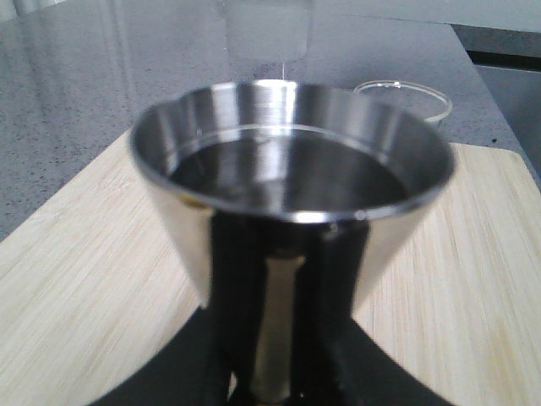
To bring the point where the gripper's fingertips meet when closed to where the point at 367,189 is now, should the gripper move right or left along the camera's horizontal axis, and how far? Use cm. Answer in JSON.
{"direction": "right", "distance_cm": 2.5}

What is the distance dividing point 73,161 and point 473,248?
0.852 feet

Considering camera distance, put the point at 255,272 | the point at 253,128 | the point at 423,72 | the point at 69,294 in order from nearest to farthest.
the point at 255,272 < the point at 253,128 < the point at 69,294 < the point at 423,72

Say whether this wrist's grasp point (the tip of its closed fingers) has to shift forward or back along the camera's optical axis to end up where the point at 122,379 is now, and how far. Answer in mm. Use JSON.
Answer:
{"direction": "forward", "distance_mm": 35}

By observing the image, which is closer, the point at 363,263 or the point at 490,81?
the point at 363,263

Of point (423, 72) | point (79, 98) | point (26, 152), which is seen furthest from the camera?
point (423, 72)

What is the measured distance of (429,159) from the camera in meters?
0.088

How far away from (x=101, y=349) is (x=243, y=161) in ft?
0.335

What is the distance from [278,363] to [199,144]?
5.7cm

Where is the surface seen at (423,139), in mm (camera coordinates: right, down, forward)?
(33, -10, 91)

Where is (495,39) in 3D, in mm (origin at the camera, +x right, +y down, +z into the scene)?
(364, -237, 681)

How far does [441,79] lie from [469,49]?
287 mm

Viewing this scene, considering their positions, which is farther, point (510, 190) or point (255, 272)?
point (510, 190)

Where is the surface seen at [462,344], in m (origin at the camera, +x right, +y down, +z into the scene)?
(0.080, 0.066, 0.174)

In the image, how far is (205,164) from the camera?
0.343 feet

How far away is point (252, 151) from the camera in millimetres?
111

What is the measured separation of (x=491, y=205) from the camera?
24.8cm

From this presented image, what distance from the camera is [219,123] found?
108mm

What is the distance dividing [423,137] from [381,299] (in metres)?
0.119

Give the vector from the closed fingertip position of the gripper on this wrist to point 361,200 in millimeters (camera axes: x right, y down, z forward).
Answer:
(23, -29, -12)

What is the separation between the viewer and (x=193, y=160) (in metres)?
0.102

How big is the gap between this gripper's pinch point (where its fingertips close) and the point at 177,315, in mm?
74

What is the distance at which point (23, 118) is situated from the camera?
0.338 meters

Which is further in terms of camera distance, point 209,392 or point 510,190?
point 510,190

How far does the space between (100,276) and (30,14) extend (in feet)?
1.786

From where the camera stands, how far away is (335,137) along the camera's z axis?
0.355 ft

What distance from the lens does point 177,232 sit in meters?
0.060
